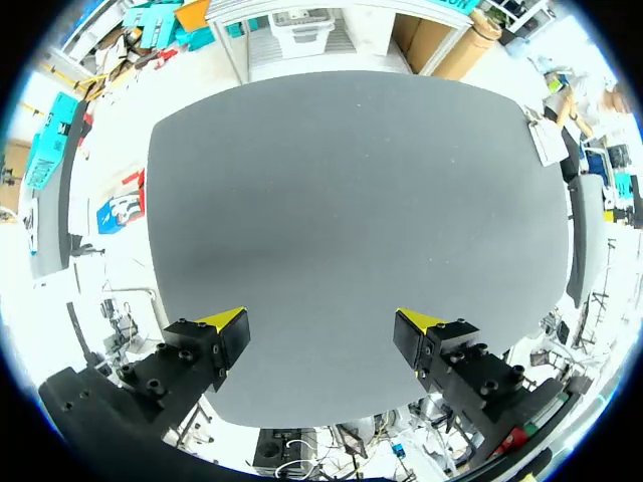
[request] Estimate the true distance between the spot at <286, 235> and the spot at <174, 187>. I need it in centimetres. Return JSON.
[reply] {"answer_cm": 22.3}
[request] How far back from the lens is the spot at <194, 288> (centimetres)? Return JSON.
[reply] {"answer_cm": 30.8}
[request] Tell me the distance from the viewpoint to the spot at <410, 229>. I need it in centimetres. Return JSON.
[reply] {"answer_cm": 32.0}
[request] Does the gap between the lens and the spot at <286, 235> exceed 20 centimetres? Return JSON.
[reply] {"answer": true}
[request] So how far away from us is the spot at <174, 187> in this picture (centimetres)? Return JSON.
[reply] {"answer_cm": 30.0}
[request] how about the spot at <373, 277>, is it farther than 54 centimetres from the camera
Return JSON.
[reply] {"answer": false}
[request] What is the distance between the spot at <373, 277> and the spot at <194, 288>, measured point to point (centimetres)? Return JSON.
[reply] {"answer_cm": 29.7}
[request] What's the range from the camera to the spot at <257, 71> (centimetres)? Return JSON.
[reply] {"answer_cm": 89.5}
